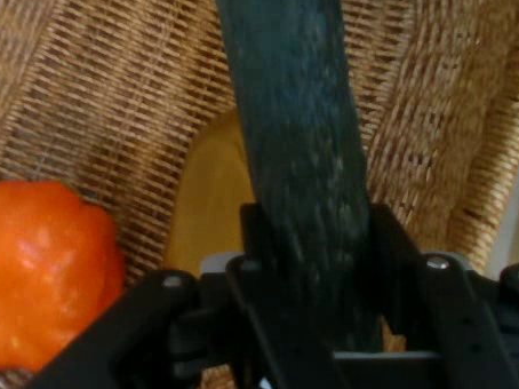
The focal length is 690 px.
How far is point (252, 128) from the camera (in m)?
0.17
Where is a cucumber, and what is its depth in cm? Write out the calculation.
Pixel: (286, 77)
Endpoints: (239, 107), (351, 89)
Span in pixels = sqrt((351 - 239)^2 + (107 - 89)^2) = 113 px
Real span ≈ 2.7 cm
Depth = focal length * real span / span in pixels = 690 * 2.7 / 113 = 16.5 cm
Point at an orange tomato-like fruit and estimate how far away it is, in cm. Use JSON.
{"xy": [23, 268], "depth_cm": 26.9}
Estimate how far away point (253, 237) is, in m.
0.15
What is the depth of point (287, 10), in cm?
15.7
